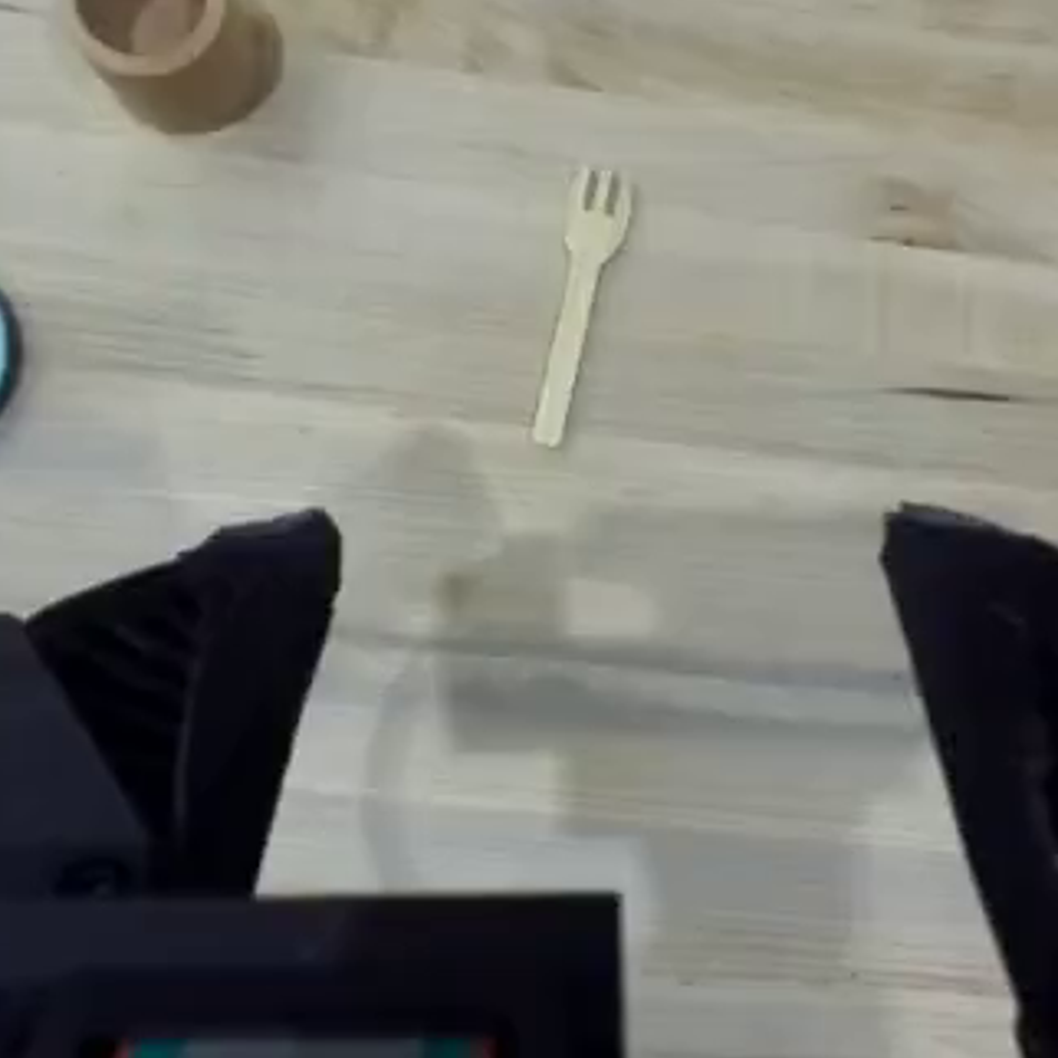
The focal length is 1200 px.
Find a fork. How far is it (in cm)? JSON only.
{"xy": [579, 303], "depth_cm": 46.7}
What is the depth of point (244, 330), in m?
0.459
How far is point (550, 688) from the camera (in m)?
0.457
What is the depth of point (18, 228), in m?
0.454
